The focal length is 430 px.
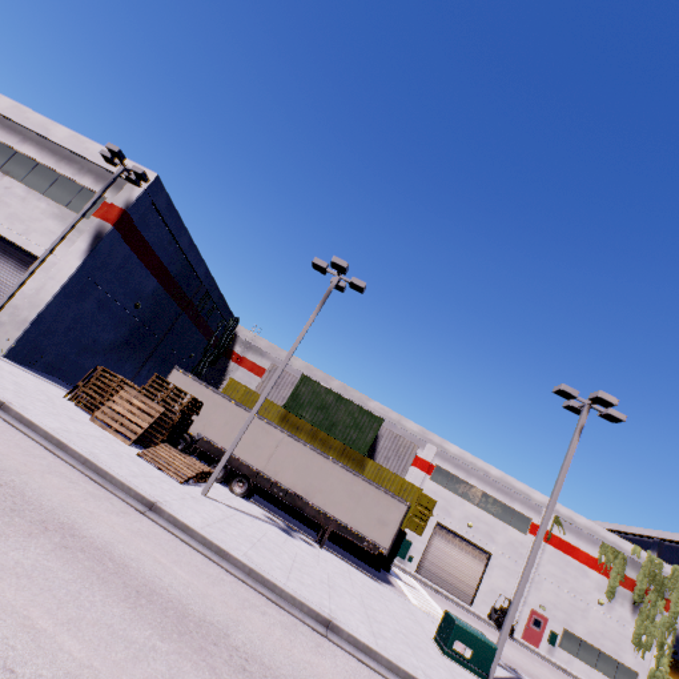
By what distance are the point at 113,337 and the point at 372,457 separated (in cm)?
1864

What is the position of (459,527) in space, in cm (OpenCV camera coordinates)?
(1018, 1600, 3709)

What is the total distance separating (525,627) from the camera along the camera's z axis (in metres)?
35.1

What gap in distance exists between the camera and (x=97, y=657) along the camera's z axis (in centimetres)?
464

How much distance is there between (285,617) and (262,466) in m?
14.4

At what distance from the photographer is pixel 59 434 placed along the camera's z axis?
11123 millimetres

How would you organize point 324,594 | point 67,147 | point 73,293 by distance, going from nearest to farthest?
point 324,594 < point 73,293 < point 67,147

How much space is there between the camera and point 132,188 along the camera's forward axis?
20.5 meters

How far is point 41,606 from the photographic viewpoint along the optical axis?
4857 millimetres

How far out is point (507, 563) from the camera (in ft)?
120

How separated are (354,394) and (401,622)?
2615 cm

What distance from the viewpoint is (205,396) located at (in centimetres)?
2429

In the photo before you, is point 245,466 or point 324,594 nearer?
point 324,594

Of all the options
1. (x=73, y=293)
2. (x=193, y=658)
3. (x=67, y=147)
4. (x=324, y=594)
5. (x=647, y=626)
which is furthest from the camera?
(x=647, y=626)

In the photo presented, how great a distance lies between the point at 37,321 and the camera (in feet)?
60.6

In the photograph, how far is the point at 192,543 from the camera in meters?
9.90

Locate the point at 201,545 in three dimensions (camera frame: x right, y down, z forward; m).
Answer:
(-3.32, 4.93, 10.22)

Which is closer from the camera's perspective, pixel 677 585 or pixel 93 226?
pixel 93 226

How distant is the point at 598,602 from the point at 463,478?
1356cm

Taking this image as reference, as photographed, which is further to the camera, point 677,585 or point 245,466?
point 677,585

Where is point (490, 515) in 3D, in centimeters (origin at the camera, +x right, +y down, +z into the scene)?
(1289, 1511, 3749)

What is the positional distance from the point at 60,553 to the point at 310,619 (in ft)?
19.4

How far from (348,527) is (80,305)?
661 inches
